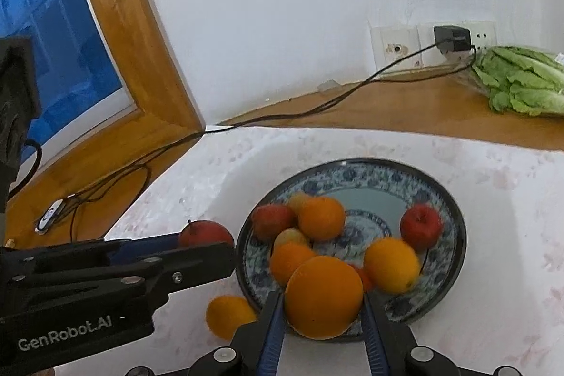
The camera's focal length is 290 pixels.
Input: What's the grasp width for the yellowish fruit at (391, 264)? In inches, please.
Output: Approximately 1.5 in.
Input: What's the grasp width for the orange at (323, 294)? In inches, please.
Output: Approximately 1.2 in.
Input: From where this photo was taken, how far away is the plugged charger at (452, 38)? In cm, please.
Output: Approximately 36.4 cm.
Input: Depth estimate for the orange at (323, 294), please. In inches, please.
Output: Approximately 4.2 in.
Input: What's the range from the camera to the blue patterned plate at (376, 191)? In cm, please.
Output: Approximately 25.8 cm.
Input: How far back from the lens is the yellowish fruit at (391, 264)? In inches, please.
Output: Approximately 6.7 in.
